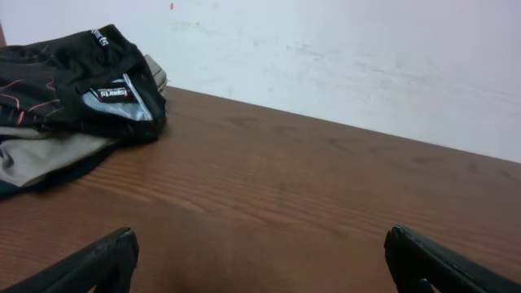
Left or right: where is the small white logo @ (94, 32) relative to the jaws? left
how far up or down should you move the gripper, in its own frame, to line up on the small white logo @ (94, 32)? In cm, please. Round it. up: 6 cm
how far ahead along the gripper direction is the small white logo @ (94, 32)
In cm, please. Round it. approx. 30 cm
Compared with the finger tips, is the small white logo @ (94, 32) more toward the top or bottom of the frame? top
